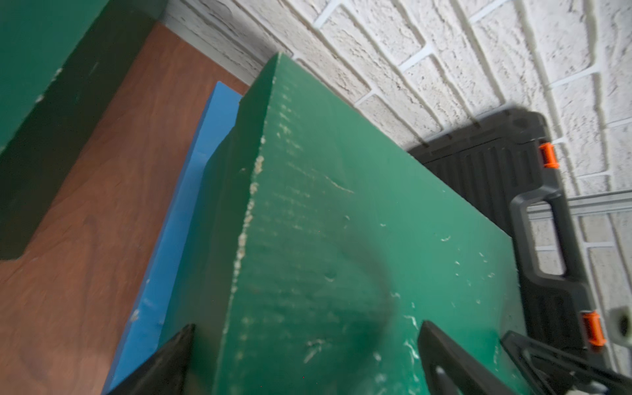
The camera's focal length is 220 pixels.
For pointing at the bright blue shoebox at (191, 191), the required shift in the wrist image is up.
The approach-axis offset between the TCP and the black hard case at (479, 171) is 297 millimeters.
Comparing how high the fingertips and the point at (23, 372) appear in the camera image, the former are higher.
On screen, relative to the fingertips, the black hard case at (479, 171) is higher.
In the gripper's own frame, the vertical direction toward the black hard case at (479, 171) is down.
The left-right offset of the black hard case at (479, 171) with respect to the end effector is 287 millimeters to the right.
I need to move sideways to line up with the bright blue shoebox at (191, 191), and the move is 94 millimeters to the left.
